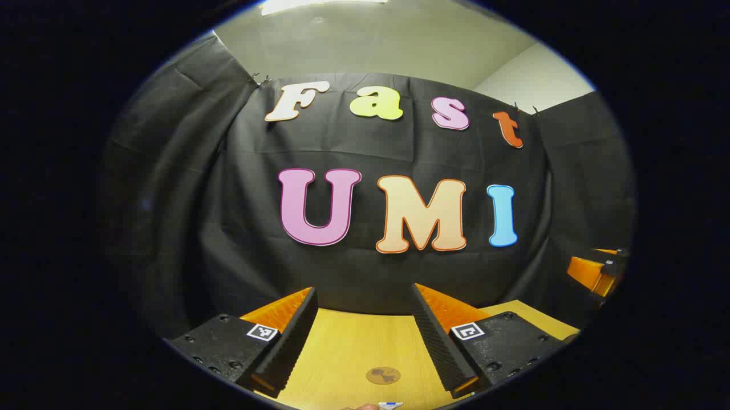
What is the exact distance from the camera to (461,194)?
2.097 feet

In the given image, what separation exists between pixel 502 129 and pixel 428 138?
499 mm

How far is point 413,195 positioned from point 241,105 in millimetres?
1067

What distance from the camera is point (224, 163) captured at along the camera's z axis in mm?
627

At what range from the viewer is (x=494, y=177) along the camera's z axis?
652mm

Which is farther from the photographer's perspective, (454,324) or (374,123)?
(374,123)

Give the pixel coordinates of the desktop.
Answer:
[348,347]

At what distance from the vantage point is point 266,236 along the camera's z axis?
2.044ft

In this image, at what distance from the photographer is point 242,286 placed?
23.45 inches

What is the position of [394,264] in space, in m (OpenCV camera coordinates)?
(0.108, 0.231, 0.622)

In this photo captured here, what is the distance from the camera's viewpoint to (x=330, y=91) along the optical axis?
0.756 meters

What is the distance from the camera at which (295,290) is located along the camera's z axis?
0.626 m

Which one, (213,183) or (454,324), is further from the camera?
(213,183)

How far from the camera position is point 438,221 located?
62.9 cm

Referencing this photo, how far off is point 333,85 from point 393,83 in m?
0.334

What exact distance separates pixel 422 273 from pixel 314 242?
41.9 cm

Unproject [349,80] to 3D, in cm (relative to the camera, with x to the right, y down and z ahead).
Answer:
(-8.6, -82.3, 78.8)
